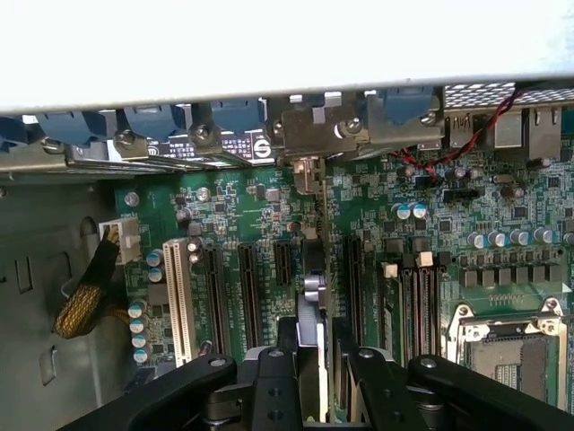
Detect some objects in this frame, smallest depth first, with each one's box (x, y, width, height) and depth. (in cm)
- blue plastic clip: [211, 98, 54, 35]; 8.2 cm
- blue plastic clip: [123, 104, 63, 38]; 8.3 cm
- blue plastic clip: [378, 86, 55, 39]; 8.3 cm
- blue plastic clip: [37, 111, 72, 36]; 8.3 cm
- white power connector: [99, 217, 43, 48]; 18.9 cm
- red black wire: [389, 89, 135, 88]; 19.2 cm
- white PCI slot: [162, 238, 35, 129]; 19.8 cm
- black PCIe slot: [238, 243, 25, 106]; 20.1 cm
- silver capacitor: [391, 204, 20, 16]; 20.3 cm
- black PCIe slot: [204, 245, 26, 110]; 20.3 cm
- black RAM slot: [274, 240, 18, 46]; 20.3 cm
- silver capacitor: [467, 232, 18, 18]; 20.4 cm
- silver capacitor: [488, 231, 18, 17]; 20.4 cm
- black PCIe slot: [344, 235, 19, 111]; 20.5 cm
- silver capacitor: [533, 228, 20, 16]; 20.5 cm
- silver capacitor: [509, 229, 20, 17]; 20.5 cm
- black PCIe slot: [401, 268, 16, 96]; 20.8 cm
- silver capacitor: [563, 233, 11, 12]; 21.1 cm
- green motherboard: [116, 136, 458, 276]; 21.3 cm

